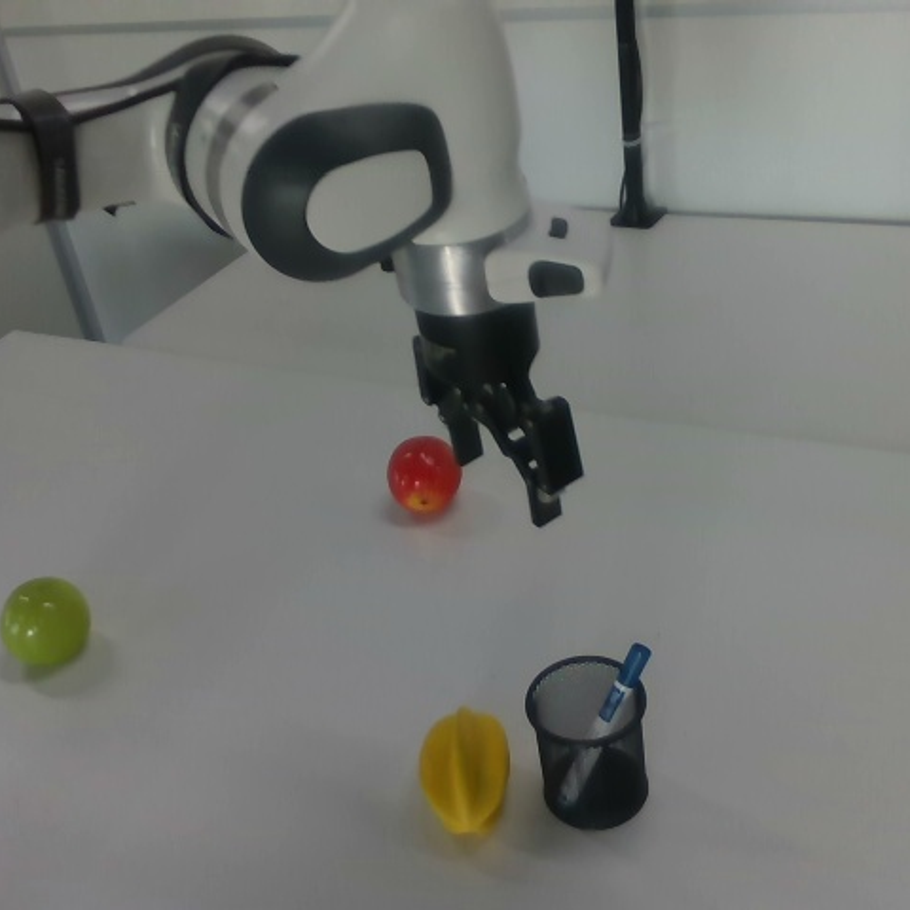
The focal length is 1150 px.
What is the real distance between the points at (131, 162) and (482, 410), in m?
0.255
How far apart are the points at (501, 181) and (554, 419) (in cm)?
15.1
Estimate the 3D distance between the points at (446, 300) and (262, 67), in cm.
16.0
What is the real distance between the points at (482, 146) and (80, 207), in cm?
22.0
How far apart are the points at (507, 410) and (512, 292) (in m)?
0.088
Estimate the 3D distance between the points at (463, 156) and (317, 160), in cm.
8.9
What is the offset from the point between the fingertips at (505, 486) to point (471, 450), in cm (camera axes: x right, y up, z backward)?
-2.4, 2.5, -2.6
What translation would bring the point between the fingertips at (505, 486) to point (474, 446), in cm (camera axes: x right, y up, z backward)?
-2.1, 2.8, -2.7
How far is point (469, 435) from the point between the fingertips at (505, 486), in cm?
4.8
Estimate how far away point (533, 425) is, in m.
0.696
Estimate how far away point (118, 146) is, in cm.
62.1
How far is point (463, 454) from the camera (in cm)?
83.0
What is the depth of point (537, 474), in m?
0.726
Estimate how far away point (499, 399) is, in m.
0.721
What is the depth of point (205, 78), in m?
0.618
